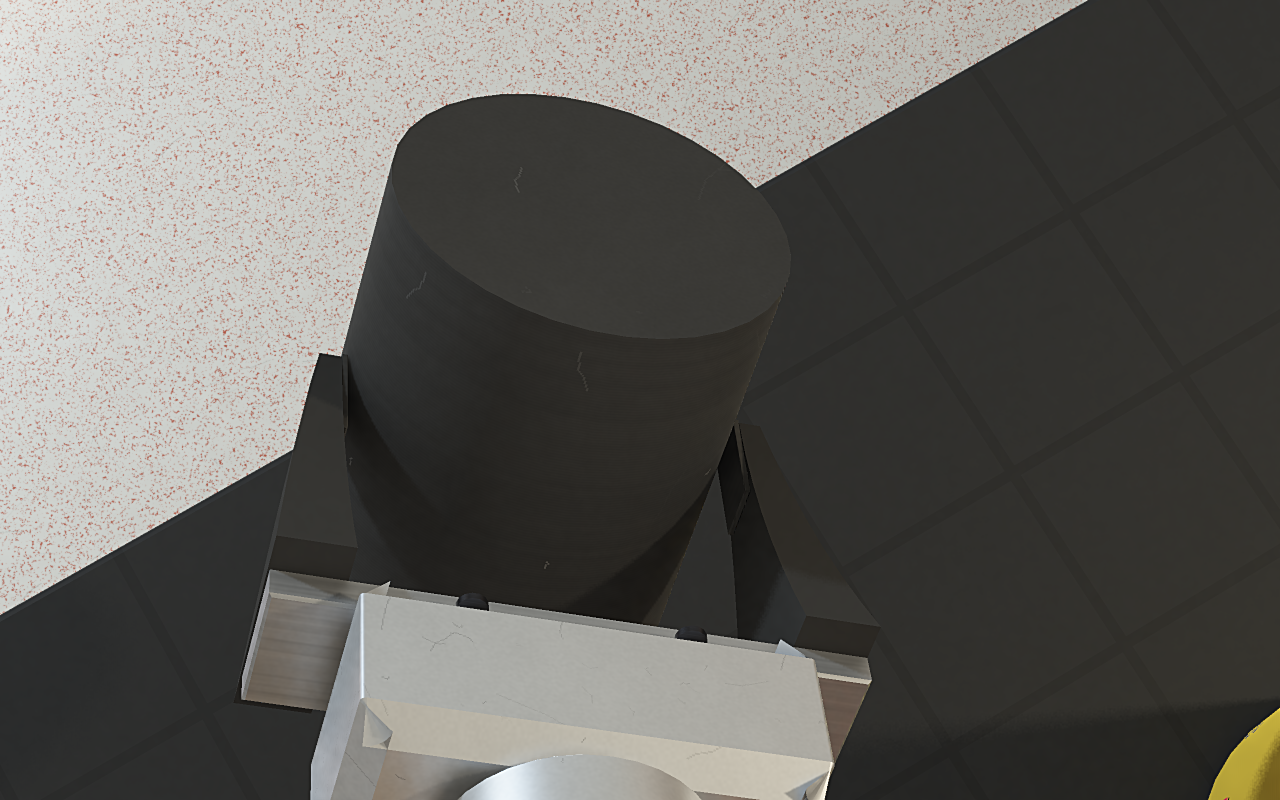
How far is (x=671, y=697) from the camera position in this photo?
0.40 metres

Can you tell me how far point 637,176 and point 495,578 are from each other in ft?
0.24

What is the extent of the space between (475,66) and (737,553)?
0.96 metres

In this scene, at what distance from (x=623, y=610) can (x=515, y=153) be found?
0.264 feet

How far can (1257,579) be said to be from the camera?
605 mm

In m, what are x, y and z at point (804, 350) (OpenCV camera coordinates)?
(0.037, -0.011, 0.620)

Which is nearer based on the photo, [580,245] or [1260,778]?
[580,245]

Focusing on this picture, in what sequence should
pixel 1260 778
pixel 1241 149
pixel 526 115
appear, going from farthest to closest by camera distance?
pixel 1241 149, pixel 1260 778, pixel 526 115

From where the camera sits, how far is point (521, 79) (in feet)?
4.60

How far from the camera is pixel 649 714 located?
39.8 centimetres

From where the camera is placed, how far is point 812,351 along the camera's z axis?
620 millimetres

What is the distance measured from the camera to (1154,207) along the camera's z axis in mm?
629

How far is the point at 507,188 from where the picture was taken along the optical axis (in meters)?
0.46

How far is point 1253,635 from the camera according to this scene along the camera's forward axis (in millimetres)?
601

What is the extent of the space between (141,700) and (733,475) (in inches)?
7.18

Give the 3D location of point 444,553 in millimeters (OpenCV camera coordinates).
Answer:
(-32, 25, 461)

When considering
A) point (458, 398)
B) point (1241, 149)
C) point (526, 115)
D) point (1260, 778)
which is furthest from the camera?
point (1241, 149)

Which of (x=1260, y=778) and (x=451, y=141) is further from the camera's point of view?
(x=1260, y=778)

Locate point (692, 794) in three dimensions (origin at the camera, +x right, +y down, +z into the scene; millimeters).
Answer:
(7, 55, 390)

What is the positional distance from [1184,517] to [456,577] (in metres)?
0.21

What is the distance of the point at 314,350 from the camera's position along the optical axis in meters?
1.36

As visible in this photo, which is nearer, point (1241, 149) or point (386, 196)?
point (386, 196)

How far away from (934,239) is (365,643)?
26.6 centimetres
